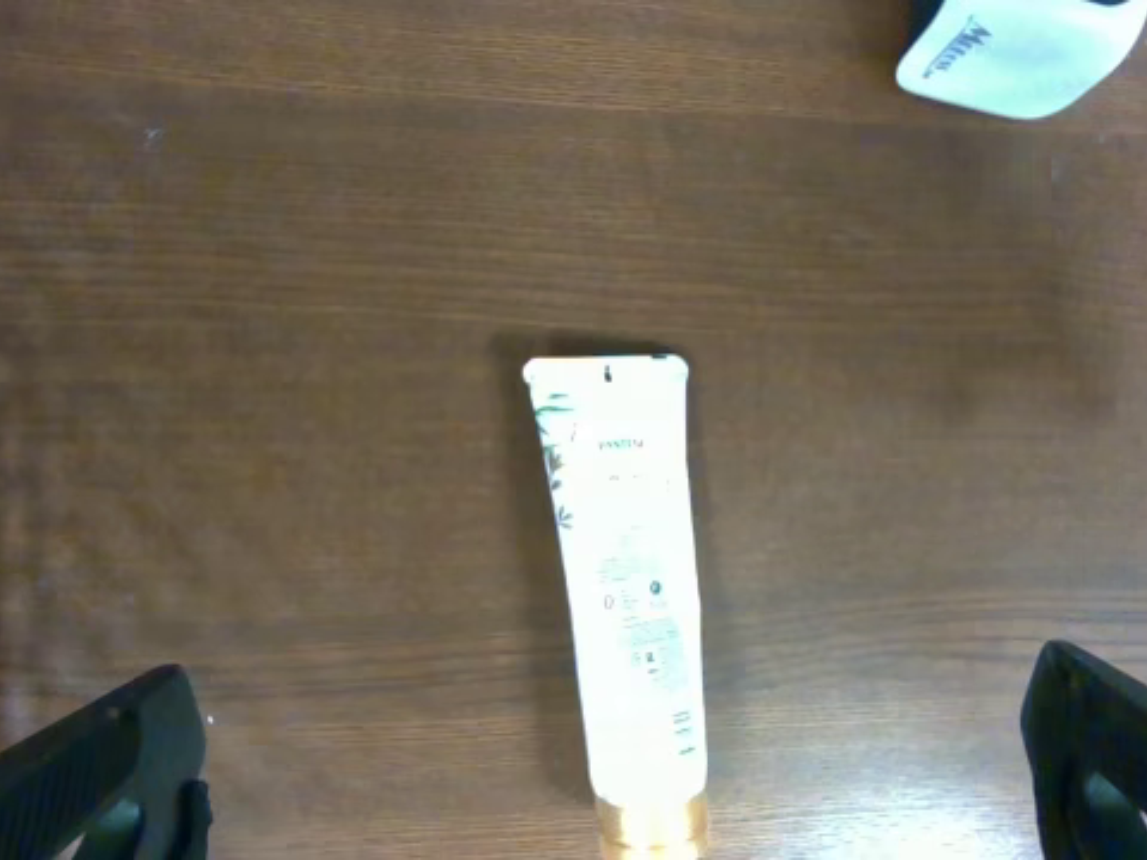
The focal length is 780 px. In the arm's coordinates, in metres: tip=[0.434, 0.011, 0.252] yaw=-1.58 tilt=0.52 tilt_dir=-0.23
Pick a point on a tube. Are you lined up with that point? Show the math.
Tube: at (610, 402)
Going straight down, the gripper lands at: (520, 534)
Gap right in the picture ≈ 0.038 m
Gap up in the picture ≈ 0.058 m
Picture right, in the arm's axes = (cos(yaw), sin(yaw)) = (cos(-1.58), sin(-1.58)) = (-0.009, -1.000)
Picture up, in the arm's axes = (-sin(yaw), cos(yaw)) = (1.000, -0.009)
Move = gap right × picture right + gap up × picture up = 0.038 × (-0.009, -1.000) + 0.058 × (1.000, -0.009) = (0.058, -0.039) m
Target = tip + move = (0.434, 0.011) + (0.058, -0.039) = (0.492, -0.028) m
Length of the move = √(0.058² + (-0.039)²) = 0.070 m
Lined up (within 0.02 m)? 0.070 ≥ 0.02, so no
